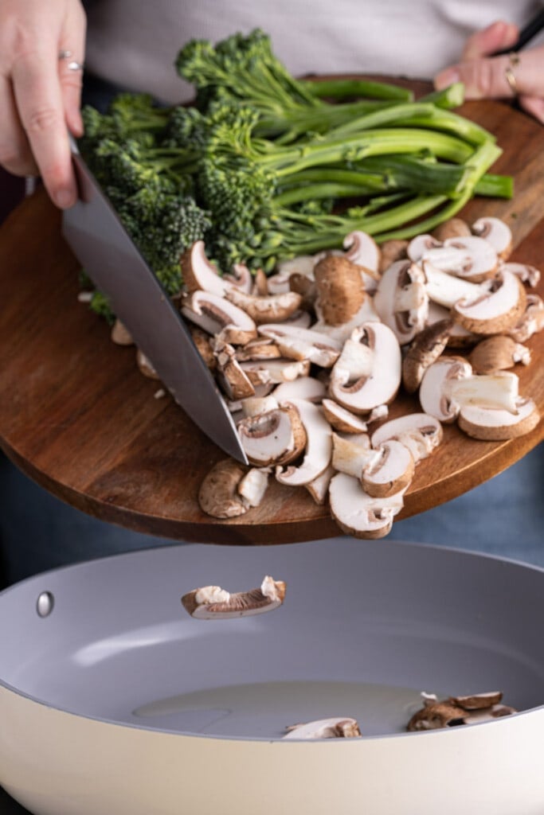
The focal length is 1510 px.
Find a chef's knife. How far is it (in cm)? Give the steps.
Location: (146, 310)
Endpoints: (72, 141), (244, 462)
Span in pixels = sqrt((244 - 72)^2 + (462 - 141)^2) = 364 px
True span: about 19.2 cm
Depth = focal length * true span / span in pixels = 1510 * 19.2 / 364 = 79.6 cm
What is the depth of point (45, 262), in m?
0.92
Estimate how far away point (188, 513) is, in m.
0.74
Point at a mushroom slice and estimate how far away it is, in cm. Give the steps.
Location: (234, 602)
Endpoints: (183, 607), (284, 595)
Span in pixels = sqrt((284 - 183)^2 + (607 - 595)^2) = 102 px
True span: about 4.7 cm
Depth = focal length * true span / span in pixels = 1510 * 4.7 / 102 = 69.6 cm
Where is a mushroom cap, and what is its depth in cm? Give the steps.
Location: (377, 375)
Endpoints: (353, 412), (392, 331)
Span in pixels = sqrt((392 - 353)^2 + (412 - 331)^2) = 90 px
True span: about 4.6 cm
Depth = focal length * true span / span in pixels = 1510 * 4.6 / 90 = 77.2 cm
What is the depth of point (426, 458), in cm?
74.0
